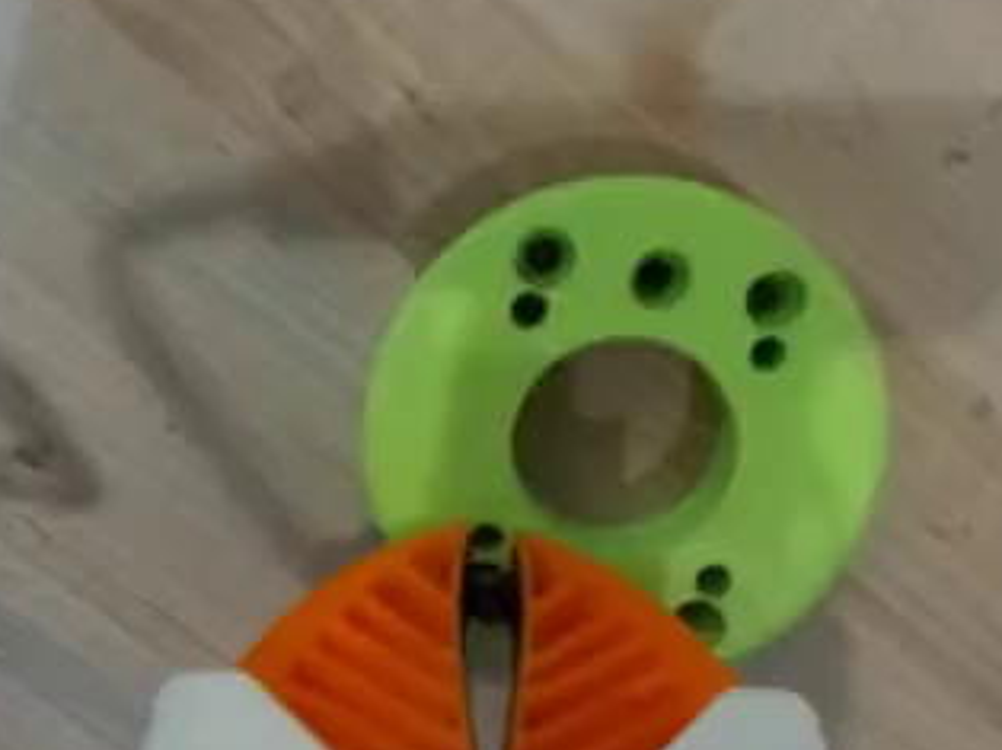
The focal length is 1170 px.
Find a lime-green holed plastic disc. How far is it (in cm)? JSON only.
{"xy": [620, 256], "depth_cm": 19.6}
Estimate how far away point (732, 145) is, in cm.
20.5
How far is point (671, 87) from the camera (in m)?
0.202
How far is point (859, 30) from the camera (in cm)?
20.0
